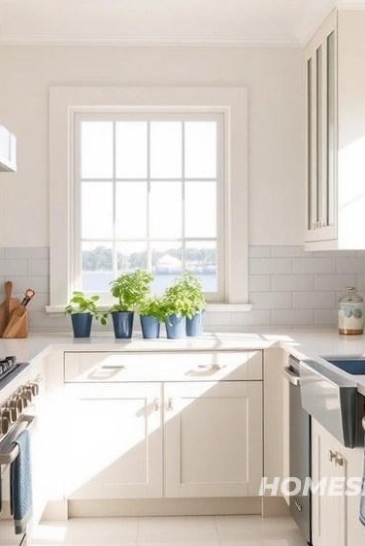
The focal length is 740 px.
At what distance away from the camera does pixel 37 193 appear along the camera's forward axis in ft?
14.3

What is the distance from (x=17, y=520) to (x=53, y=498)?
123 cm

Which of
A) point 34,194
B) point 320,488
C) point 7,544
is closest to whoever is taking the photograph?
point 7,544

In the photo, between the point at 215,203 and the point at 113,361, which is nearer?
the point at 113,361

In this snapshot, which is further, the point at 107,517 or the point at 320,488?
the point at 107,517

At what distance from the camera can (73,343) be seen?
3.85m

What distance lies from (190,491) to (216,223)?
5.18 feet

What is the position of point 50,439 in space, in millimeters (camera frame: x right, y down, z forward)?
(-662, 842, 3773)

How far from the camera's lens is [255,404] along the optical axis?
12.5 feet

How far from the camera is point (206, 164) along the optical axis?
4.47m

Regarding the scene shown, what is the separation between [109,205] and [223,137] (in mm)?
800

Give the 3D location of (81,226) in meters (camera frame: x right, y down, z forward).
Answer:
(-0.60, -0.28, 4.42)

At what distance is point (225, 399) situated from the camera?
3.81 metres

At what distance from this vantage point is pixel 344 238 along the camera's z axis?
3616 millimetres

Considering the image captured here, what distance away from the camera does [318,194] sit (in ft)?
13.3

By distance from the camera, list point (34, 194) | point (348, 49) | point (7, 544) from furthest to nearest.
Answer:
point (34, 194)
point (348, 49)
point (7, 544)

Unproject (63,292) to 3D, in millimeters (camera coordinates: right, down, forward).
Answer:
(-690, 112, 4337)

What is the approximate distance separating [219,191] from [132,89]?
0.79 meters

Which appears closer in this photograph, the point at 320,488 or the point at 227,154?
the point at 320,488

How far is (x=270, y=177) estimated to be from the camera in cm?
440

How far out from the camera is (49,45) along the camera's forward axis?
432 centimetres

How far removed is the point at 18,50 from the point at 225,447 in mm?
2530

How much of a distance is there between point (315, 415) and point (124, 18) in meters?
2.39
